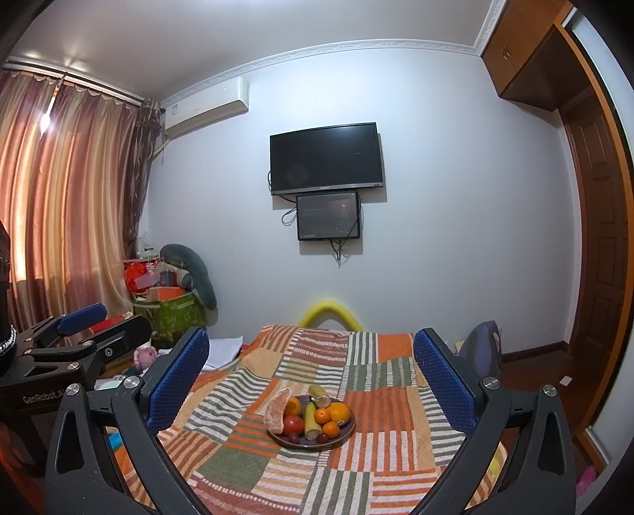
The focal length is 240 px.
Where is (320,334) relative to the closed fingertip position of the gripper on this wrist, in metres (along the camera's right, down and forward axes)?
(0.038, 0.227, 0.743)

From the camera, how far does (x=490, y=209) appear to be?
4.156 ft

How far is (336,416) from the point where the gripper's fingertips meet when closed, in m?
0.413

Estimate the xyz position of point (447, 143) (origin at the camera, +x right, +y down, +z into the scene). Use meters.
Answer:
(0.914, -0.791, 1.298)

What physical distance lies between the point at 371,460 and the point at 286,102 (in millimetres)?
1991

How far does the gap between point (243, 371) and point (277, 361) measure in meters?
0.121

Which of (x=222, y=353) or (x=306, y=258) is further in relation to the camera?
(x=306, y=258)

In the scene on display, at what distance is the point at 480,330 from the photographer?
1.219 metres

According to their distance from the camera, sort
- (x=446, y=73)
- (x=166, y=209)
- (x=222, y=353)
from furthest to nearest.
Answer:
1. (x=166, y=209)
2. (x=446, y=73)
3. (x=222, y=353)

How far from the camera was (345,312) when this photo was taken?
156.6 centimetres

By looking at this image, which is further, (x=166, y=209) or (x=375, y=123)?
(x=166, y=209)

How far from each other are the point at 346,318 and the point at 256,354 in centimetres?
91.5

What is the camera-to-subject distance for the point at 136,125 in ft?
5.240

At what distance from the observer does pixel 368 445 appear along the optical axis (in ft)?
1.221

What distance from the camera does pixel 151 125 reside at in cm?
172.0

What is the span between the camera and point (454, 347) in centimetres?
140.0

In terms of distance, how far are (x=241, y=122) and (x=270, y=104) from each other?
27.3 cm

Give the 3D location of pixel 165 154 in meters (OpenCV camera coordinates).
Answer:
(-1.361, -1.017, 1.860)

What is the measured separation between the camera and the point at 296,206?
152.3cm

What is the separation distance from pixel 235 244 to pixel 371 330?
1131 mm

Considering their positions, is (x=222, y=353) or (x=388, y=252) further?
(x=388, y=252)

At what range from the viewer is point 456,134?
4.171 feet

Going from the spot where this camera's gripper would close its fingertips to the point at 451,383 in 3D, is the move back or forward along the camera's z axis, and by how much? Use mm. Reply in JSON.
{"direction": "back", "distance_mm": 59}

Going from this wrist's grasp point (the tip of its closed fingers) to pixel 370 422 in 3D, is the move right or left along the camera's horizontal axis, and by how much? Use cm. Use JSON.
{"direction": "right", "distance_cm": 13.2}

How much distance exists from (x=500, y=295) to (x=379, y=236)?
38.64 inches

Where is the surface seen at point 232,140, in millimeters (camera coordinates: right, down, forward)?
(-602, -954, 1675)

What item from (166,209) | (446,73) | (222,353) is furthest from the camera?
(166,209)
